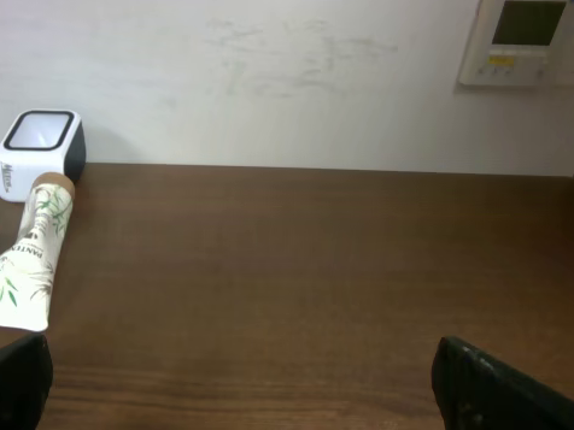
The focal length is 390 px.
1. left or right of the jaws: the white tube
Return JSON.
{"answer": "left"}
2. How far to go forward till I'm level with the white tube in cm? Return JSON.
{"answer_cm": 18.0}
